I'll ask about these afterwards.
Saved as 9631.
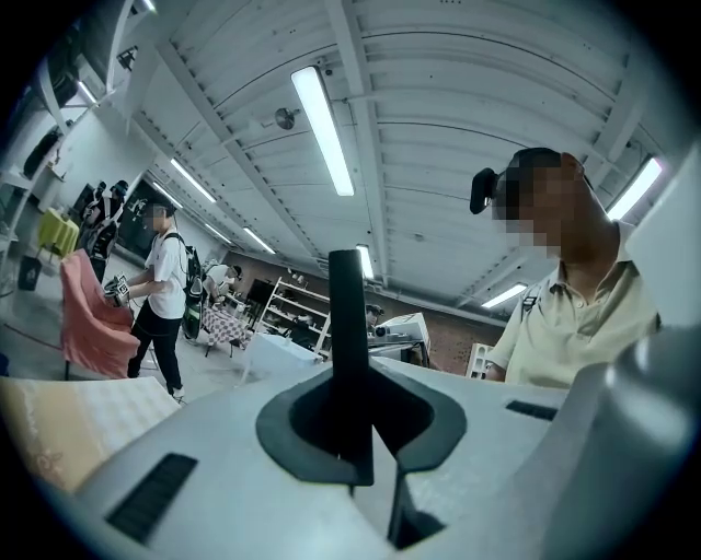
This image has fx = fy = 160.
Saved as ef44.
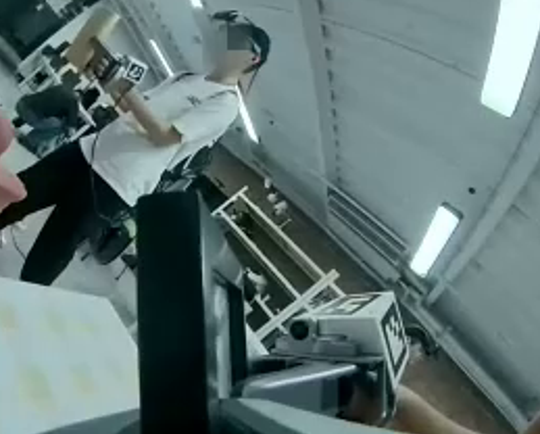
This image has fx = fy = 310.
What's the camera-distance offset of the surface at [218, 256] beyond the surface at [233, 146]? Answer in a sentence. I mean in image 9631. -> The surface at [218, 256] is more remote from the camera than the surface at [233, 146] by 3.42 meters.
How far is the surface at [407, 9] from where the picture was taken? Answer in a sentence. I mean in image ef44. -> The distance between the lens and the surface at [407, 9] is 1.96 meters.
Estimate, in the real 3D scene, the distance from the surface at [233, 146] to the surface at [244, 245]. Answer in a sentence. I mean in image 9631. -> The real-world distance between the surface at [233, 146] and the surface at [244, 245] is approximately 4.19 meters.
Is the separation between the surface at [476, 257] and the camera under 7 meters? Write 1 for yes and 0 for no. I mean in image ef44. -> 1
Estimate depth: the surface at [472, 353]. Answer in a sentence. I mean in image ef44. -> From the look of it, the surface at [472, 353] is 3.59 meters from the camera.
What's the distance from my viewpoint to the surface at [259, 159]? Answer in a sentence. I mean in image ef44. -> The range from the camera to the surface at [259, 159] is 5.36 meters.
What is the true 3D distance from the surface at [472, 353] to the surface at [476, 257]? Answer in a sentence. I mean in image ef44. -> As the crow flies, the surface at [472, 353] to the surface at [476, 257] is 1.48 meters.
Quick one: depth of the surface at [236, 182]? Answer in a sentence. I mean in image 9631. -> Looking through the camera, the surface at [236, 182] is about 2.57 meters away.
